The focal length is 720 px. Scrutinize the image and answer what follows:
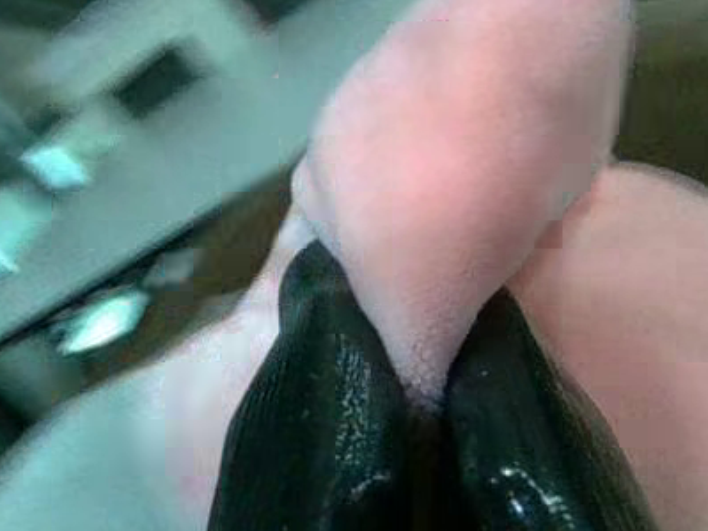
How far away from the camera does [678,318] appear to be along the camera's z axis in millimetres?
100

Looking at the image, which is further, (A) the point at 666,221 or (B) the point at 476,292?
(A) the point at 666,221

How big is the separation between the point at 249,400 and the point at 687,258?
7.1 centimetres

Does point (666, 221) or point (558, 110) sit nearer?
point (558, 110)

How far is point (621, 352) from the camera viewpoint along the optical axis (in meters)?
0.096

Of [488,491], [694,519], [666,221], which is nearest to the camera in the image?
[488,491]

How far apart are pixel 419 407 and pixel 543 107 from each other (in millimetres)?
34

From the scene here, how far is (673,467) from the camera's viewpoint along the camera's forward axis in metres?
0.087

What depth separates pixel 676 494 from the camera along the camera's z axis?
0.279 ft

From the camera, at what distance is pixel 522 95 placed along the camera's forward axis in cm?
7.5

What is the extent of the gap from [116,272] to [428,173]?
786 mm

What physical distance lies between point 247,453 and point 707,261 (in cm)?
7.5

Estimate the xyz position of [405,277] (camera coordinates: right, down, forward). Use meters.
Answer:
(0.005, 0.001, 0.070)

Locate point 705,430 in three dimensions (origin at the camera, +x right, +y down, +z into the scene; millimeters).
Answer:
(43, 20, 90)

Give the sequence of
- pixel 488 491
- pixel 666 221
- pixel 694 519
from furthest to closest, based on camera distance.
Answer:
pixel 666 221, pixel 694 519, pixel 488 491

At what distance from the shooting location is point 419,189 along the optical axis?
7.1cm

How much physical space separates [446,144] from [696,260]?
0.052 metres

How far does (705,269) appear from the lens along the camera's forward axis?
0.104 m

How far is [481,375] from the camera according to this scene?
0.066m

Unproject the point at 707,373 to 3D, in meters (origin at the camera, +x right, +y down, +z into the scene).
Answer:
(0.046, 0.014, 0.096)

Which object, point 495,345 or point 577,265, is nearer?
point 495,345

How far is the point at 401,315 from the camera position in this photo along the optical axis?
0.227 feet
